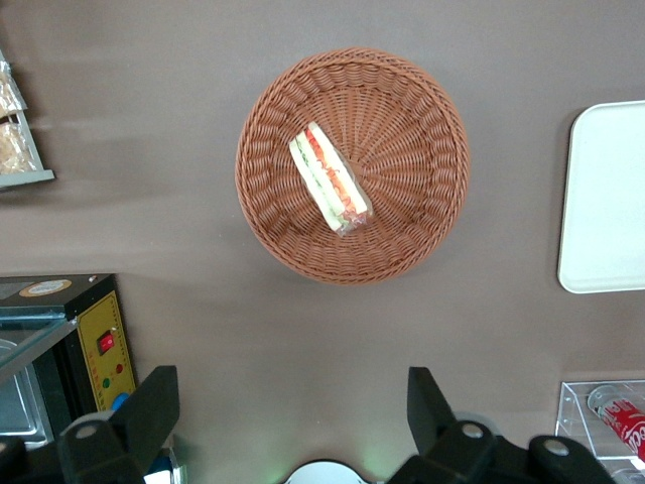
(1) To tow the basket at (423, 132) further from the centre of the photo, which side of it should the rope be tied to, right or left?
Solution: right
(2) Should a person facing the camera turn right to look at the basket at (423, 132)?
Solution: no
